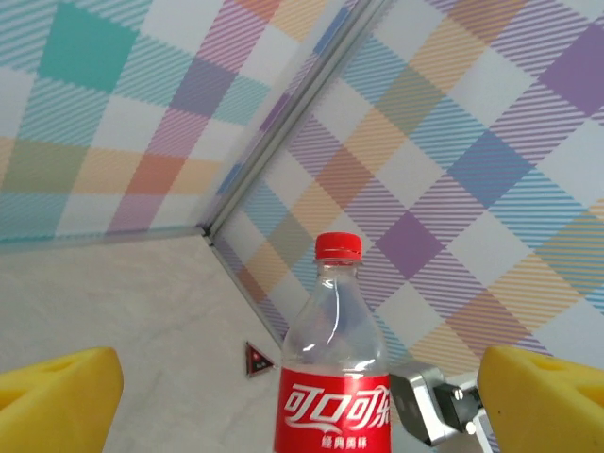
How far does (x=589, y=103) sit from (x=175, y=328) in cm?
68.1

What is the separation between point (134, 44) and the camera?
0.449 metres

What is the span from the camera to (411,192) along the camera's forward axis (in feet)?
2.084

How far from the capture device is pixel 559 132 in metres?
0.515

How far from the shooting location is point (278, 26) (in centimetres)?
56.7

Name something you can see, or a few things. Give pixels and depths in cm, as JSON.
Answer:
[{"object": "small red triangle", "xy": [257, 359], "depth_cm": 64.1}]

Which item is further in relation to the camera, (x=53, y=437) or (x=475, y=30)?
(x=475, y=30)

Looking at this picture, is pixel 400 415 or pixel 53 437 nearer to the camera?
pixel 53 437

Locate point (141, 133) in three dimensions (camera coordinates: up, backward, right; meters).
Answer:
(0.142, -0.554, -0.234)

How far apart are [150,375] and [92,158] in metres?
0.320

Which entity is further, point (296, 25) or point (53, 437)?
point (296, 25)

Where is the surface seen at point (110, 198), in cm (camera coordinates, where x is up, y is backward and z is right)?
(4.8, -61.3, -30.9)

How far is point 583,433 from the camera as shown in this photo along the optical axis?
61 mm

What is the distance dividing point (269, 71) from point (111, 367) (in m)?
0.617

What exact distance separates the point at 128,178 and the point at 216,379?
0.352 meters

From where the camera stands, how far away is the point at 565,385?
0.069 m

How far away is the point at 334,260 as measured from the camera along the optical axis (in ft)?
0.753

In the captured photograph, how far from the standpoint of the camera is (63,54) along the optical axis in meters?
0.406
